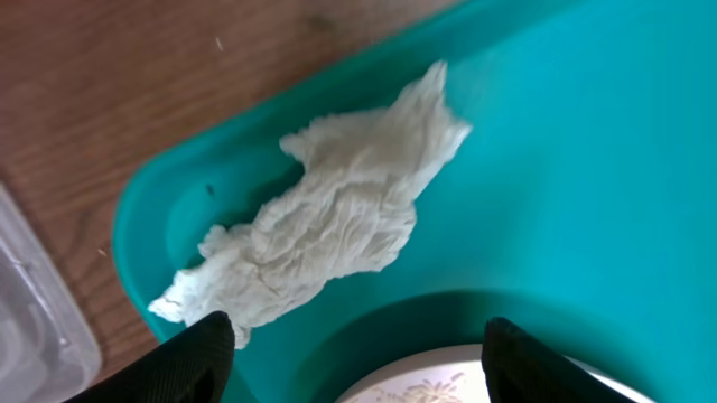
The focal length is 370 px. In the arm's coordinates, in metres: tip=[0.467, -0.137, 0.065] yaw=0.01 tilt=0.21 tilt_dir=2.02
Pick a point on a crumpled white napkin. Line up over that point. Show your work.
Crumpled white napkin: at (335, 207)
Spot straight below the gripper: (368, 257)
Gap right in the image ≈ -0.012 m
Gap up in the image ≈ 0.020 m
Image right, in the arm's axes = (cos(yaw), sin(yaw)) = (cos(0.01), sin(0.01)) = (1.000, 0.010)
Image up, in the arm's axes = (-sin(yaw), cos(yaw)) = (-0.010, 1.000)
Move = gap right * image right + gap up * image up = -0.012 * (1.000, 0.010) + 0.020 * (-0.010, 1.000) = (-0.012, 0.020) m
Goal = tip + move = (0.467, -0.137) + (-0.012, 0.020) = (0.455, -0.117) m
Length of the move = sqrt((-0.012)^2 + 0.020^2) = 0.023 m
Already lined up (within 0.02 m)? 0.023 >= 0.02, so no
